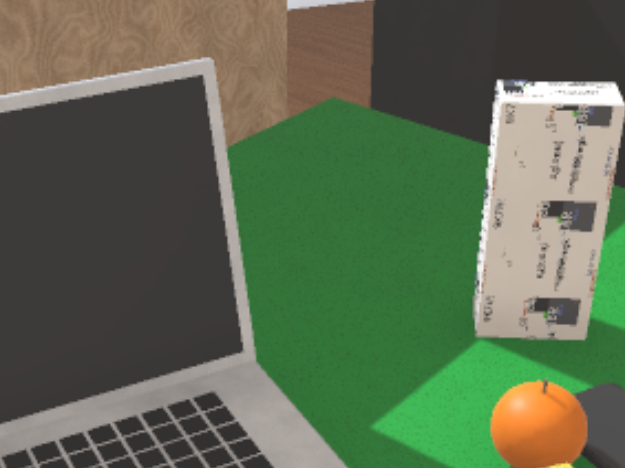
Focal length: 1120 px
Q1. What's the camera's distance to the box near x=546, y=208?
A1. Its depth is about 79.1 cm.

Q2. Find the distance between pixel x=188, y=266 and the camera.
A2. 75.9 cm.

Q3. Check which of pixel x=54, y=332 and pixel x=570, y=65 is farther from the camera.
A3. Farther: pixel x=570, y=65

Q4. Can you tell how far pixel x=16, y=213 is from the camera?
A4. 69.7 cm.

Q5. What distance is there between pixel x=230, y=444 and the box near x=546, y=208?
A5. 27.8 cm or so.

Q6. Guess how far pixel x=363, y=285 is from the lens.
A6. It's about 91.2 cm away.

